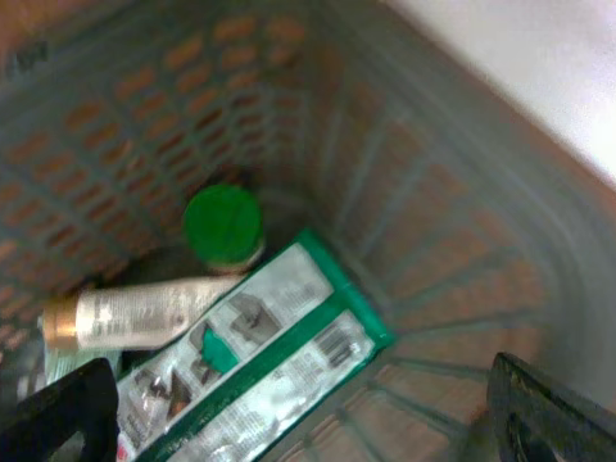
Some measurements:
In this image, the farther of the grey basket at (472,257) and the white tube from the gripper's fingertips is the white tube.
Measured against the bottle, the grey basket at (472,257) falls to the right in the image.
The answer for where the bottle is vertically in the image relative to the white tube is up.
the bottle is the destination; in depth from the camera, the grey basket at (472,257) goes farther
